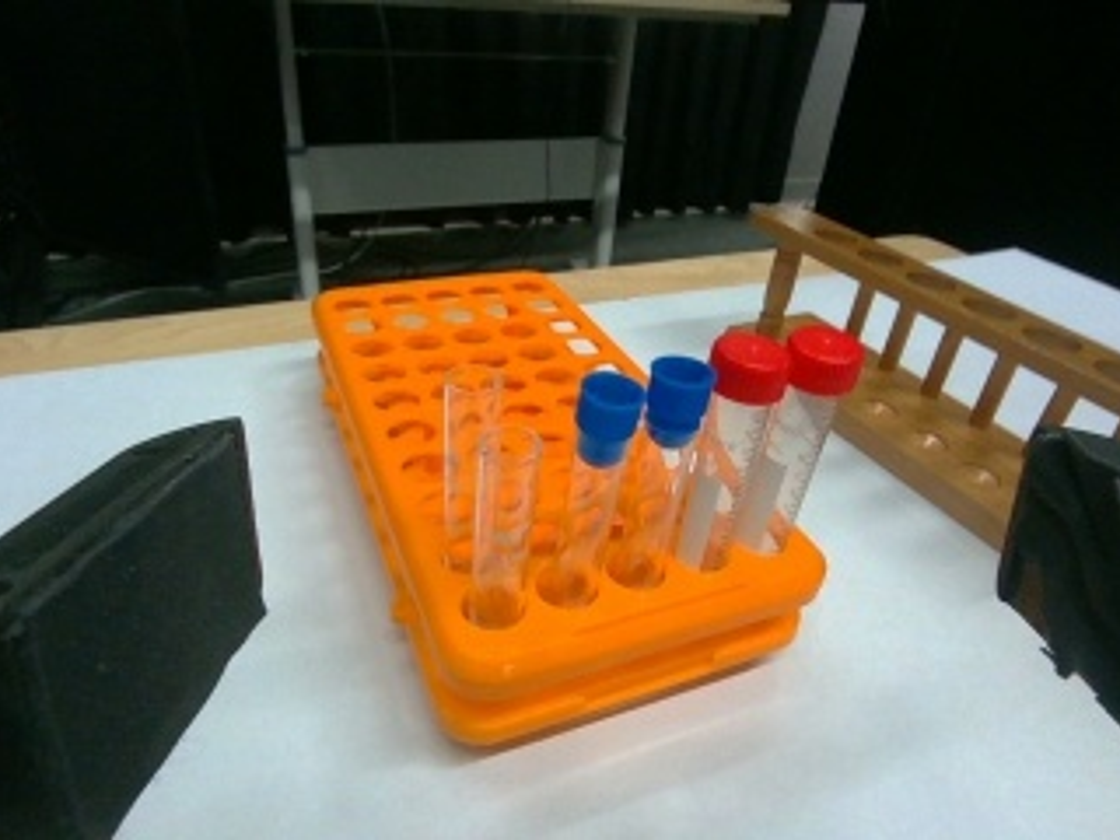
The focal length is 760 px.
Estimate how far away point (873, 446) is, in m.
0.372
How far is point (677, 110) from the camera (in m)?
2.417
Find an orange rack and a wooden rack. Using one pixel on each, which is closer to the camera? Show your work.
Orange rack: at (537, 673), depth: about 20.1 cm
Wooden rack: at (936, 439), depth: about 36.8 cm
Comparison: 20.1 < 36.8
Answer: orange rack
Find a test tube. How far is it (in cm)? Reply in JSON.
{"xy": [684, 376], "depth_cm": 19.2}
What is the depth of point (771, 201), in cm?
278.1
